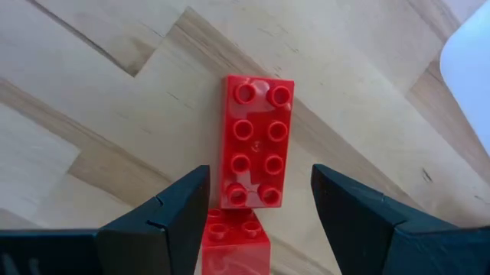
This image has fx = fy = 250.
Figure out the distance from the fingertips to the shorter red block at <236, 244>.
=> 3.4 cm
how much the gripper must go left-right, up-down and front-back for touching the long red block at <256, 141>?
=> left: 0.5 cm / up: 1.2 cm / forward: 1.3 cm
